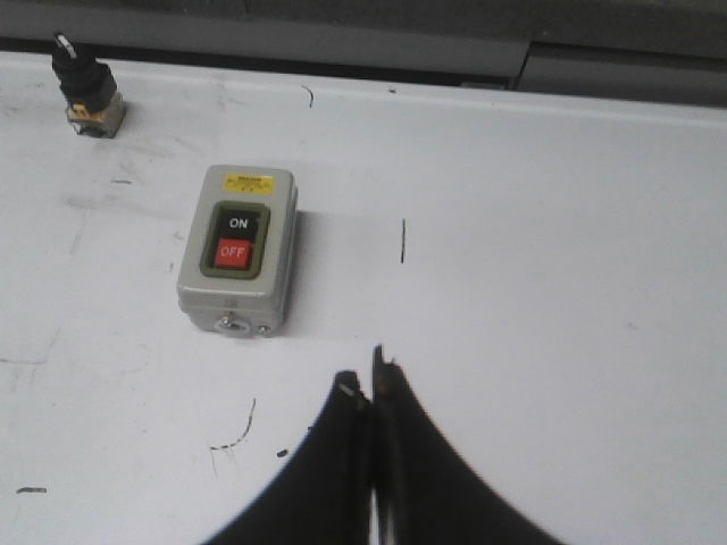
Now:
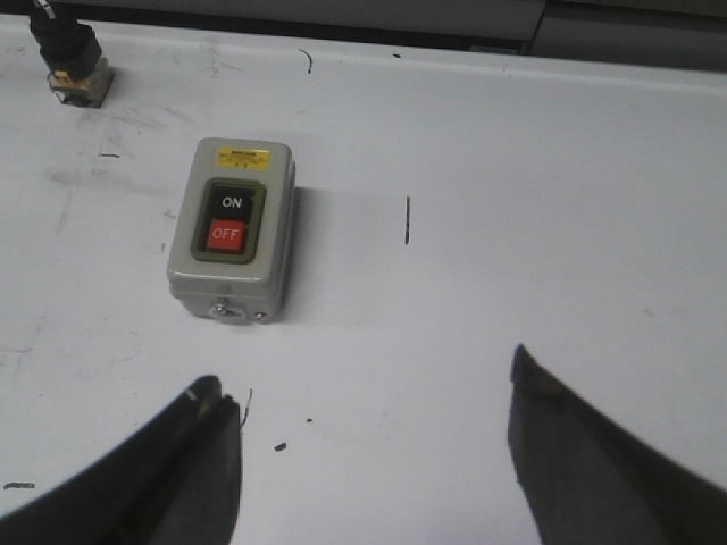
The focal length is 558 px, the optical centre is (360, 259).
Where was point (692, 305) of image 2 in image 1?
[673, 321]
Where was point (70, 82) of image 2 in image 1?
[87, 115]
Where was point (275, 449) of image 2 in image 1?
[277, 455]
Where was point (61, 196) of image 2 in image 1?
[77, 220]
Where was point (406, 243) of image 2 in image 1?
[401, 262]
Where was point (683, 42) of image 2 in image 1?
[659, 78]
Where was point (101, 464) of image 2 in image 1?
on the gripper
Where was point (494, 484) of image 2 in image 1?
hidden
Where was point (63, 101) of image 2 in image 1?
[78, 132]
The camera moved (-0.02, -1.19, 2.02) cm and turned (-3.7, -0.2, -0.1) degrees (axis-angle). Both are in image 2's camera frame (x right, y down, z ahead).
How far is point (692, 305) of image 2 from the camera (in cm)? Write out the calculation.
Same point in image 1: (673, 321)
Lens distortion: small
Without the rotation = (673, 321) rotated by (3.7, 0.2, 0.1) degrees = (674, 285)
Parallax in y = 285 − 305 = -20 px
Pixels from centre = 285 − 259 = 26 px
Depth = (focal length × move down − pixels from centre × move ahead) / parallax = (558 × (-1.19) − 26 × 2.02) / (-20) = (-664.02 − 52.52) / (-20) = -716.54 / (-20) = 35.8 cm
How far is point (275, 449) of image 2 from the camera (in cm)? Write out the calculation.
Same point in image 1: (277, 455)
Lens distortion: small
Without the rotation = (277, 455) rotated by (3.7, 0.2, 0.1) degrees = (280, 415)
Parallax in y = 415 − 449 = -34 px
Pixels from centre = 415 − 259 = 156 px
Depth = (focal length × move down − pixels from centre × move ahead) / parallax = (558 × (-1.19) − 156 × 2.02) / (-34) = (-664.02 − 315.12) / (-34) = -979.14 / (-34) = 28.8 cm
